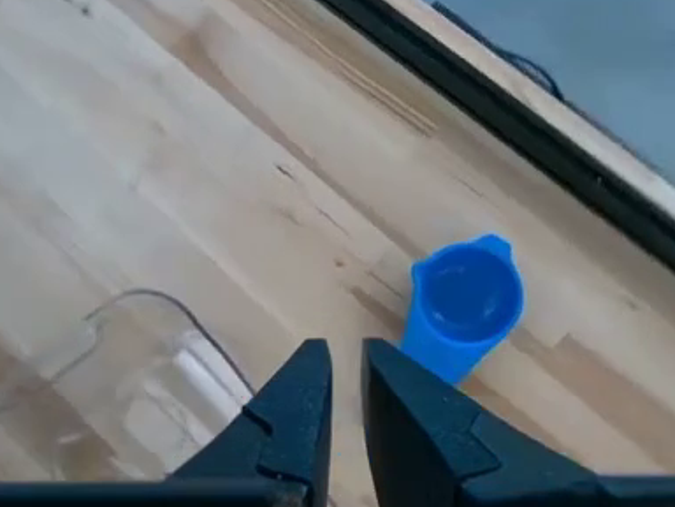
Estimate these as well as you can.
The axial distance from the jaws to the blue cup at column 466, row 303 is 9 inches.
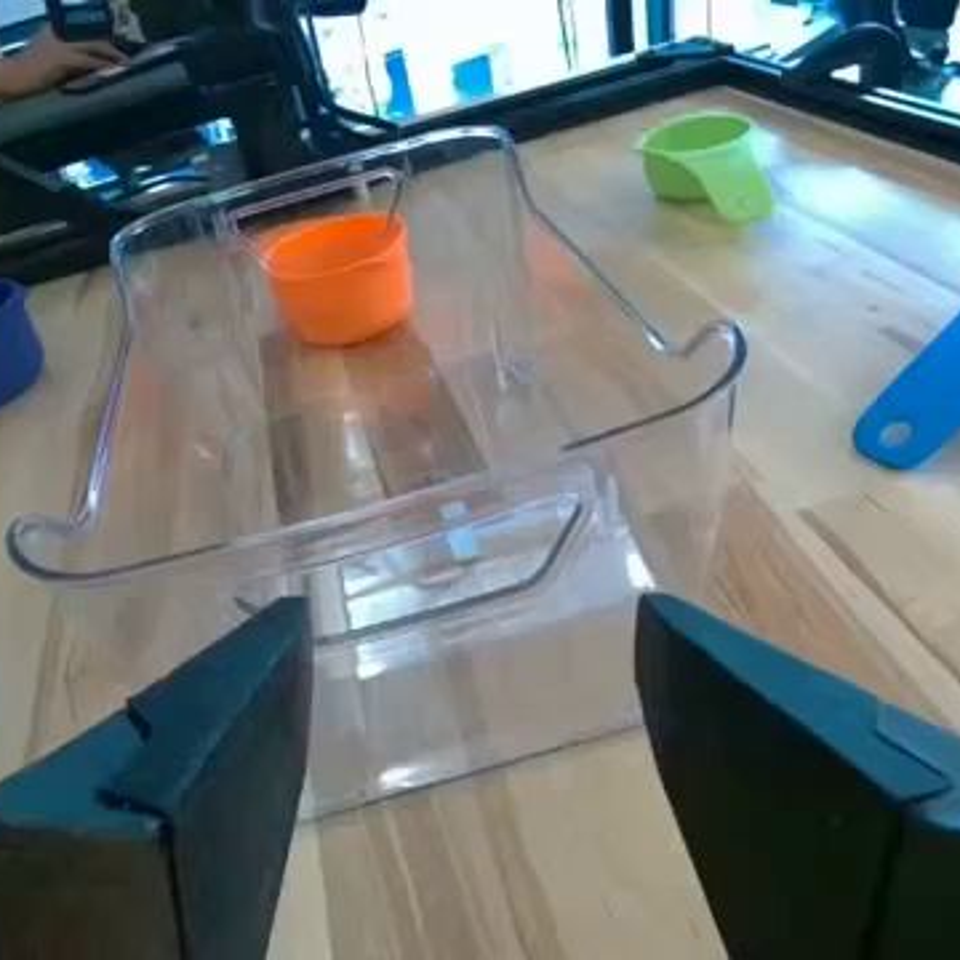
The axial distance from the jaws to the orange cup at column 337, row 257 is 16 inches.
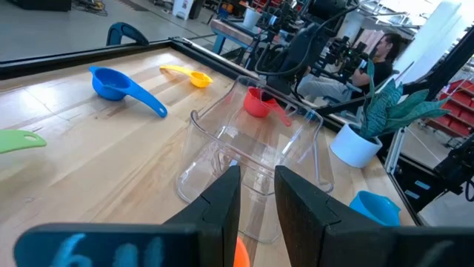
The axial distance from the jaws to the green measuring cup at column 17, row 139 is 5 inches.
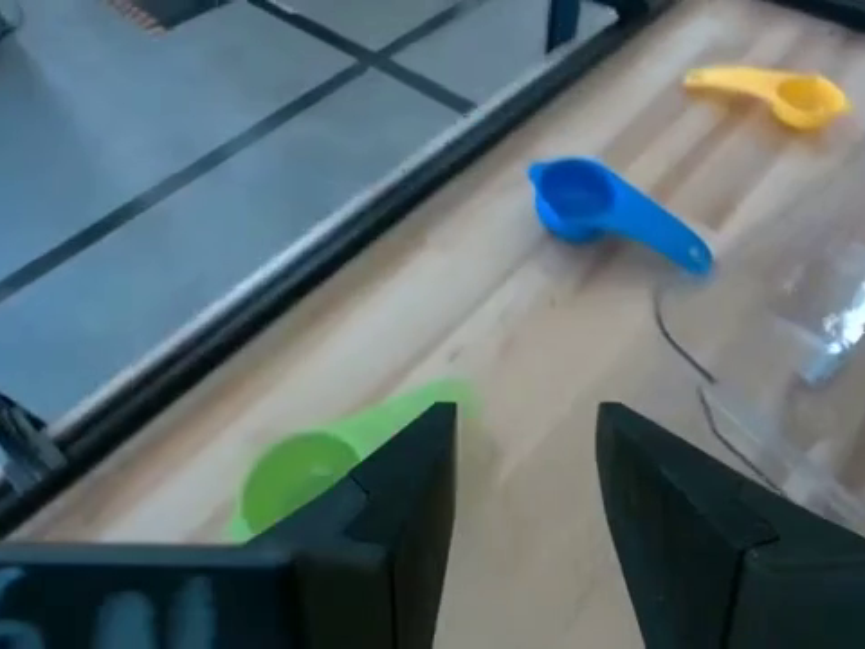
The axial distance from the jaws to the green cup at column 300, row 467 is 6 inches.
